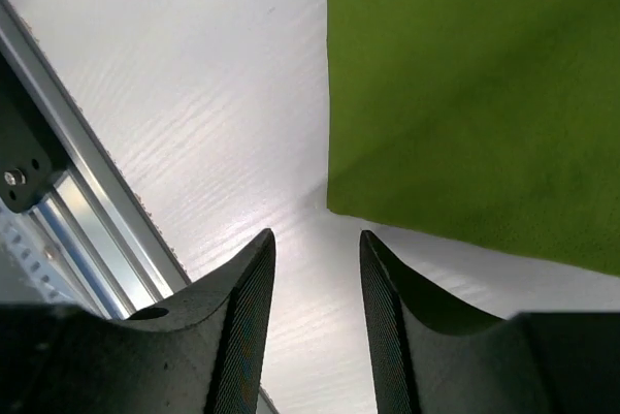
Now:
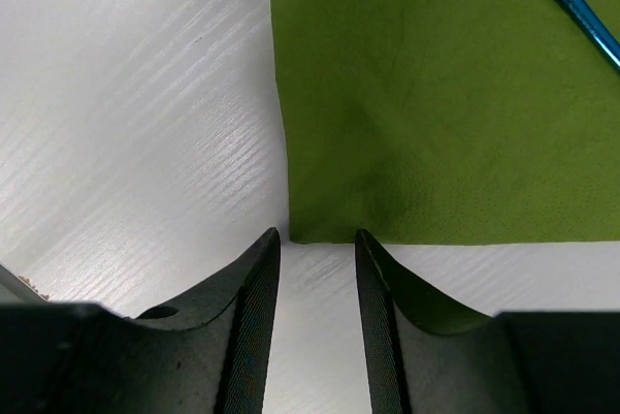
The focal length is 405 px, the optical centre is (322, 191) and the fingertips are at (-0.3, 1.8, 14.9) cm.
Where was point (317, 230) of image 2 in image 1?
[350, 204]
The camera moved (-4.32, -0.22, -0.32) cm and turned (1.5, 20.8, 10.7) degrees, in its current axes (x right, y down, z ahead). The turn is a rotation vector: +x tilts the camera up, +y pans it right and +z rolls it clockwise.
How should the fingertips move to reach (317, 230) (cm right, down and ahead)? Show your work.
Match in image 1: (350, 204)
Lens distortion: small
Without the rotation = (350, 204) rotated by (-1.5, -20.8, -10.7) degrees = (203, 224)
Disparity in x = 203 - 317 = -114 px
Pixels from centre = 203 - 322 = -119 px
Depth = (focal length · move right - pixels from centre · move ahead) / disparity = (405 · (-4.32) - (-119) · (-0.32)) / (-114) = (-1749.6 - 38.08) / (-114) = -1787.68 / (-114) = 15.7 cm
Right of the camera = (x - centre x) · depth / focal length = (317 - 322) · 15.7 / 405 = -0.2 cm
Down from the camera = (y - centre y) · depth / focal length = (230 - 191) · 15.7 / 405 = 1.5 cm
From the fingertips = (right, down, depth) - fingertips = (-0.2, 1.5, 15.7) - (-0.3, 1.8, 14.9) = (0.1, -0.3, 0.8) cm
Between the fingers? maybe
